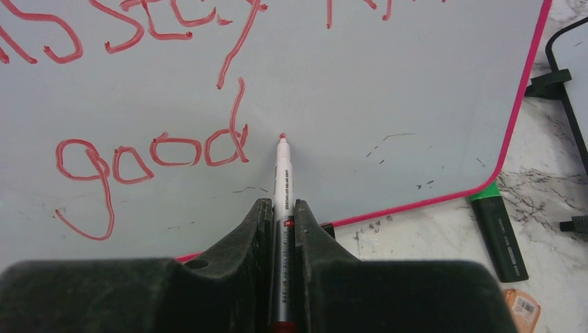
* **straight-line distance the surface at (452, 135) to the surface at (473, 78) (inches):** 1.7
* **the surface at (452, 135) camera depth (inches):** 8.8
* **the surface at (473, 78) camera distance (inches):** 7.9
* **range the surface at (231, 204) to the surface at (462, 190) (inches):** 7.6
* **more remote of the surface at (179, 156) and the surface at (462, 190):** surface at (462, 190)
